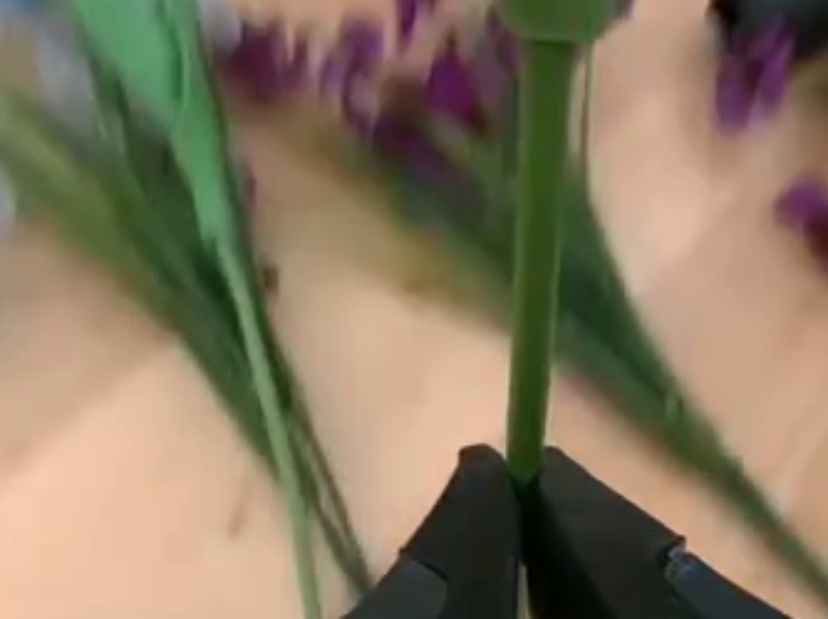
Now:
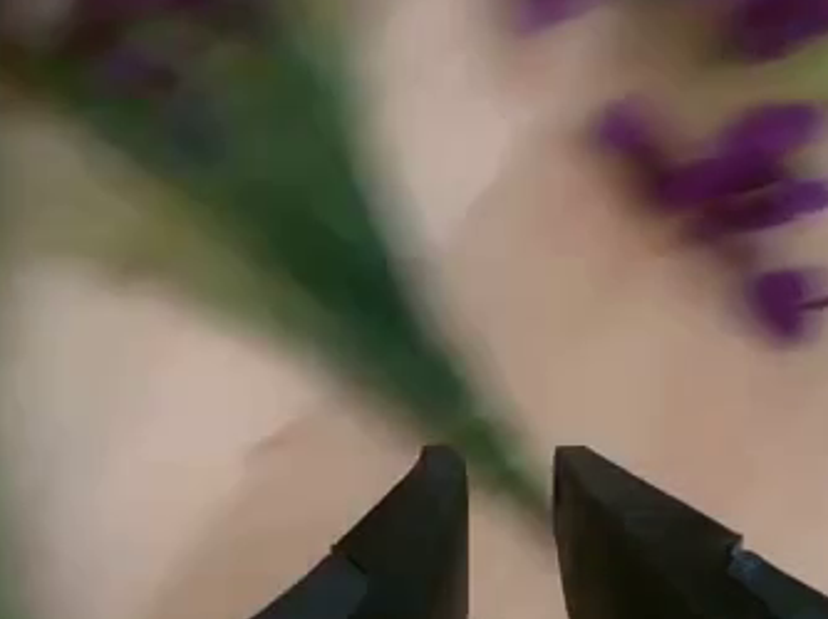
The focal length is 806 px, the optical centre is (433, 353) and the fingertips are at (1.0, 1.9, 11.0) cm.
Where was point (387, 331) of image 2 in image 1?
[613, 352]
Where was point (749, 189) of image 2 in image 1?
out of view
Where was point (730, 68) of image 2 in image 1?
out of view
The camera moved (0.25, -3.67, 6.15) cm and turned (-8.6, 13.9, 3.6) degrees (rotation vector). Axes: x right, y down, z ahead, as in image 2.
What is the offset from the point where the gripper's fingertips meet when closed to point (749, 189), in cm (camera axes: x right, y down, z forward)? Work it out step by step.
Match in image 1: out of view, so can't triangulate
Estimated depth ≈ 21.8 cm
Right of the camera = (x - centre x) * depth / focal length = (749 - 433) * 21.8 / 806 = 8.5 cm
Down from the camera = (y - centre y) * depth / focal length = (189 - 353) * 21.8 / 806 = -4.4 cm
From the fingertips = (right, down, depth) - fingertips = (8.5, -4.4, 21.8) - (1.0, 1.9, 11.0) = (7.5, -6.3, 10.8) cm
Between the fingers? no
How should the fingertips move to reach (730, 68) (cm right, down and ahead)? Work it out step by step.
Match in image 1: out of view, so can't triangulate
Estimated depth ≈ 23.9 cm
Right of the camera ≈ 8.9 cm
Down from the camera ≈ -8.6 cm
From the fingertips = (right, down, depth) - fingertips = (8.9, -8.6, 23.9) - (1.0, 1.9, 11.0) = (7.9, -10.5, 12.9) cm
Between the fingers? no
